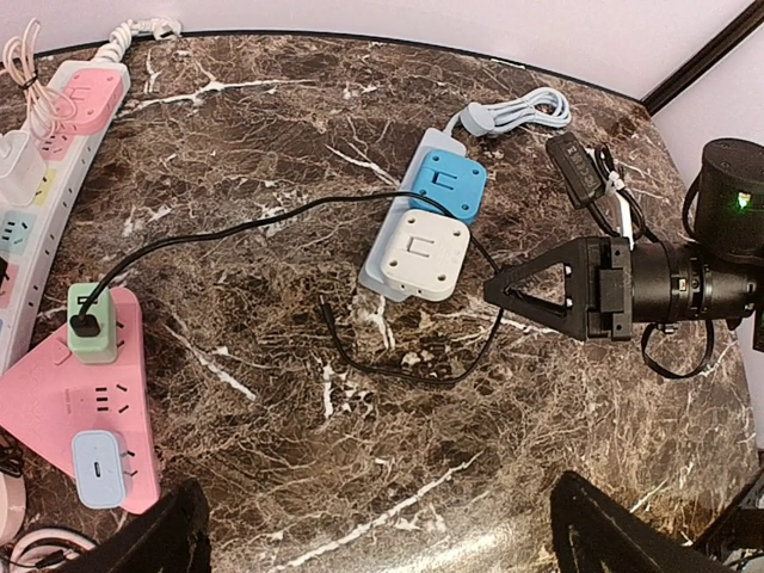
By the rule that equal-sized things look smaller with distance, which of two equal-sized objects at these positions would seem largest, the pink socket strip or the blue plug?
Answer: The pink socket strip.
If the image centre were the origin and the x-axis pointed left, would the pink socket strip's x value be negative or positive?
Answer: Positive.
If the pink socket strip drifted to the right in the image and the blue plug didn't move, would the two get closer horizontally?
Answer: Yes.
Scanning the photo from top to bottom, which of the blue plug or the pink socket strip would you reach last?
Answer: The pink socket strip.
To line up the gripper with the blue plug, which way, right or left, should the gripper be moved in the camera's view?
Answer: Right.
